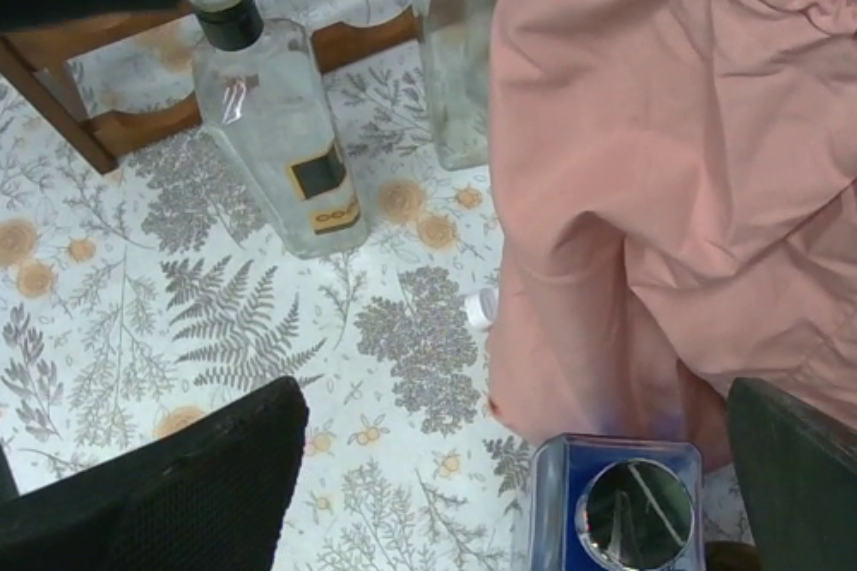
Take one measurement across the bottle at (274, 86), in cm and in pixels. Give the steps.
Physical span ≈ 6.7 cm
Endpoints: (200, 110), (319, 72)
Span in pixels = √((319 − 200)² + (110 − 72)²) = 125 px
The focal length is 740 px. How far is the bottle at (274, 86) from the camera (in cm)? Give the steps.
Depth = focal length × physical span / span in pixels = 740 × 6.7 / 125 = 39.7 cm
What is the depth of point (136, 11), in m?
0.281
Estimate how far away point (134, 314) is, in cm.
55.8
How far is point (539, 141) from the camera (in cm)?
30.5
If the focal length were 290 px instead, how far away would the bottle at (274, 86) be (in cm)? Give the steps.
Depth = focal length × physical span / span in pixels = 290 × 6.7 / 125 = 15.5 cm
